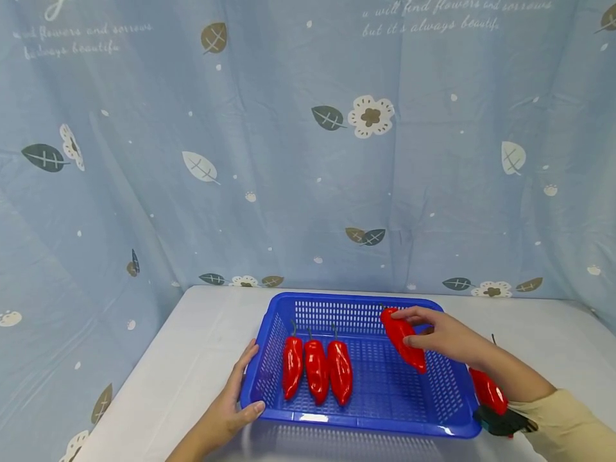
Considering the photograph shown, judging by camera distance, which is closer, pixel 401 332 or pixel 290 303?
pixel 401 332

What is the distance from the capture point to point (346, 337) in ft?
2.09

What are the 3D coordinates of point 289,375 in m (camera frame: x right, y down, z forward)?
(-0.033, 0.294, 0.545)

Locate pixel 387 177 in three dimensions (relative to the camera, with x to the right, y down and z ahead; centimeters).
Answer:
(15.4, -11.6, 57.7)

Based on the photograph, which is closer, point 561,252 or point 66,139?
point 66,139

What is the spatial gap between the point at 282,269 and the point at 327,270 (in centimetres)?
11.4

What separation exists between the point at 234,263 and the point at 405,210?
0.44m

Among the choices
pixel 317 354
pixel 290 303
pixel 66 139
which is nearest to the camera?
pixel 66 139

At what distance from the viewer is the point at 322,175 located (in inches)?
23.11

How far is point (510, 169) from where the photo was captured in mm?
573

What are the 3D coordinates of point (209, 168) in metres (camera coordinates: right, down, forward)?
(-0.198, -0.141, 0.600)

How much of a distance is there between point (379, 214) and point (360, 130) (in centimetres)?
19.7

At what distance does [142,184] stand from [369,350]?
0.62m

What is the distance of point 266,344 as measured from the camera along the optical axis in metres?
0.53

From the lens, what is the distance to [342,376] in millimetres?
537

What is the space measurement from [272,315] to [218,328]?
6.85 inches

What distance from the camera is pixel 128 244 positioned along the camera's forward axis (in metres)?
0.63

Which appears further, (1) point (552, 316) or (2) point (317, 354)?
(1) point (552, 316)

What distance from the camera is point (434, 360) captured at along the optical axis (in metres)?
0.55

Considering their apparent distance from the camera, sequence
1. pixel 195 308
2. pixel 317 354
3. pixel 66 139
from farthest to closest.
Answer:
1. pixel 195 308
2. pixel 317 354
3. pixel 66 139

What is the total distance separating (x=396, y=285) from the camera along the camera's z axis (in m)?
0.75

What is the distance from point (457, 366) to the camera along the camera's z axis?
0.47m

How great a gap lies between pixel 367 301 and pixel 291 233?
235mm
